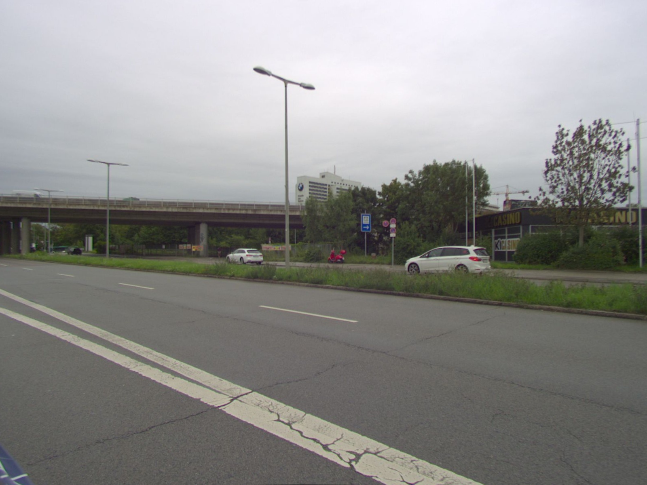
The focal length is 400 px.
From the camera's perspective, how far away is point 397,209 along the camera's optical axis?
4403 centimetres

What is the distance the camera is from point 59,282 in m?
16.2

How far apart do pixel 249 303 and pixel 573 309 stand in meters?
7.22

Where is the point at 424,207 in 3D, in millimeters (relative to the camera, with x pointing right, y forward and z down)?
(9772, 39533, -3279)

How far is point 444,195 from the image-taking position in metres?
35.4

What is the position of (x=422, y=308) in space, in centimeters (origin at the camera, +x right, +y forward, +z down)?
(231, 954, 149)

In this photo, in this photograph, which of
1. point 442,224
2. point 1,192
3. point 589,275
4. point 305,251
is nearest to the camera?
point 589,275

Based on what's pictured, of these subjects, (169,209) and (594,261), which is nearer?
(594,261)

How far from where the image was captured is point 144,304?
10.1m

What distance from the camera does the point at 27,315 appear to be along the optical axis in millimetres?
8378

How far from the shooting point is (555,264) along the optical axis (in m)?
24.7

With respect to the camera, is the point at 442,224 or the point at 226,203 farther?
the point at 226,203

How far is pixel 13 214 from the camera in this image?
6119cm

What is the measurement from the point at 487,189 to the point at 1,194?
64934 millimetres

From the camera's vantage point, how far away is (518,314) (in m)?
8.46

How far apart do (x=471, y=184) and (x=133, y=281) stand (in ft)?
87.8

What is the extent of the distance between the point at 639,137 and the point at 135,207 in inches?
2270

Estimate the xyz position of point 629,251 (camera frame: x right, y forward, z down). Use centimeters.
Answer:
(1763, 2409, 49)

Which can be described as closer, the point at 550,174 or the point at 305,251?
the point at 550,174

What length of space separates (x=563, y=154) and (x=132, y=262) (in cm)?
2881

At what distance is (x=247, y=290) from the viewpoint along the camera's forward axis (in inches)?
518

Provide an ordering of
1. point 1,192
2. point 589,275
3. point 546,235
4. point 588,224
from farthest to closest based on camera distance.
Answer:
point 1,192
point 546,235
point 588,224
point 589,275

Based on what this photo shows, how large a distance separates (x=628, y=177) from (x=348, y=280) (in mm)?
20196
